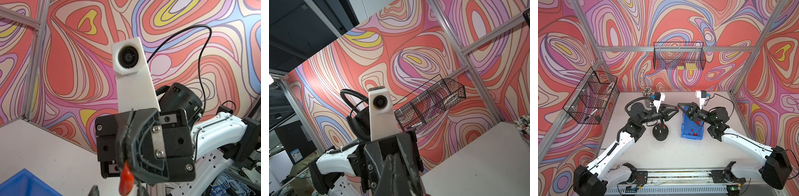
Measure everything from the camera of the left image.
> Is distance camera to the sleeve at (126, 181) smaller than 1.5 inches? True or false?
False.
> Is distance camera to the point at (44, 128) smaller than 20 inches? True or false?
False.
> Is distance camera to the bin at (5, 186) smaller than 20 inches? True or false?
True.
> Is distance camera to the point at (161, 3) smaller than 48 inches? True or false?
True.
